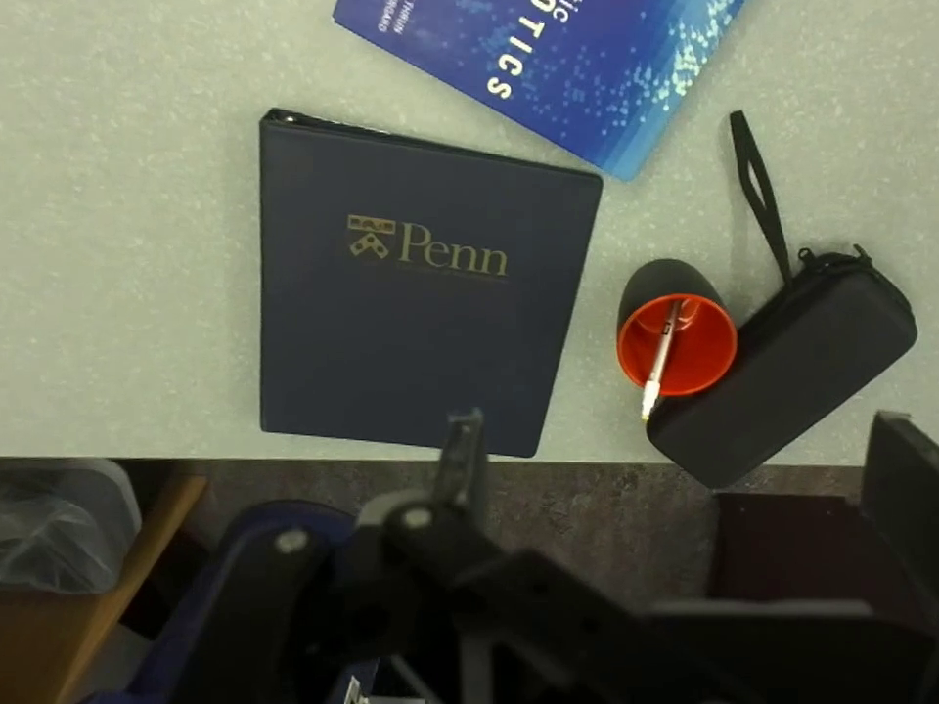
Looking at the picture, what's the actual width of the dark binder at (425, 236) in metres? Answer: 0.26 m.
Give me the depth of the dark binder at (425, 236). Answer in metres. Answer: 0.58 m.
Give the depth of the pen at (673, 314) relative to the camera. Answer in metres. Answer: 0.57 m.
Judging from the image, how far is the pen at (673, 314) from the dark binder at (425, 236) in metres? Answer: 0.21 m.
